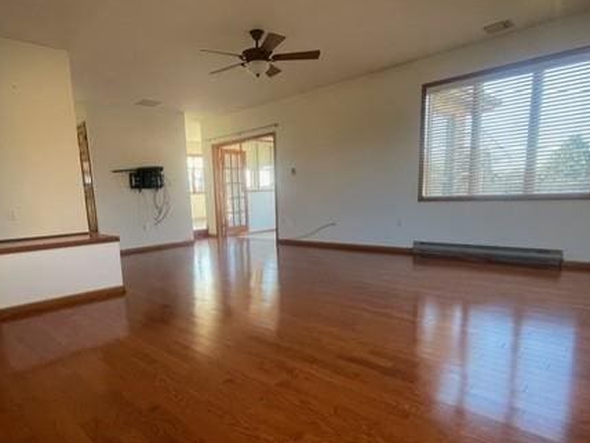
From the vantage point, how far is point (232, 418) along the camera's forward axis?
5.14ft

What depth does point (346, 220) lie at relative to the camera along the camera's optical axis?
6.23 metres

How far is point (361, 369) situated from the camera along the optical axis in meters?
2.07

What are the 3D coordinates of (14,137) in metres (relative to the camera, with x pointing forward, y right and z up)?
(3.43, -2.83, 0.84)

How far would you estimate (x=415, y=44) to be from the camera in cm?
482

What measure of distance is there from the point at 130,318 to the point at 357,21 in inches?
144

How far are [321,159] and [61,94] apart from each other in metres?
3.97

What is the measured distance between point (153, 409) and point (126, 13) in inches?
134

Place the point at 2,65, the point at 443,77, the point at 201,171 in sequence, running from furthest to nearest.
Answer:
1. the point at 201,171
2. the point at 443,77
3. the point at 2,65

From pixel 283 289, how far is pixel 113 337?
1.79 m

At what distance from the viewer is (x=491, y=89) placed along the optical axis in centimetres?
492

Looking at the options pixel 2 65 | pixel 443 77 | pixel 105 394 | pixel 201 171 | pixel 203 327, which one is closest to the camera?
pixel 105 394

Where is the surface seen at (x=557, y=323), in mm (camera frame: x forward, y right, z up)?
(2811, 1876, -765)

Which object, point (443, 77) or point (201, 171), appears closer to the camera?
point (443, 77)

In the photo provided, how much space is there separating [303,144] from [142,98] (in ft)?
9.34

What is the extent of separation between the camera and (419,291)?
365cm

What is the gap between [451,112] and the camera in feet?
17.1

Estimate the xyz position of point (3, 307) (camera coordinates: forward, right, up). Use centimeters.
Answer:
(285, -259, -76)

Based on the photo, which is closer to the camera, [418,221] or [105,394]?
[105,394]

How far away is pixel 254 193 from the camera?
9.28 m

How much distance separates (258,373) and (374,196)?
436cm

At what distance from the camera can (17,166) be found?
3439 millimetres

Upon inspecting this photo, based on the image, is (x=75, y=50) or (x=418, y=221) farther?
(x=418, y=221)
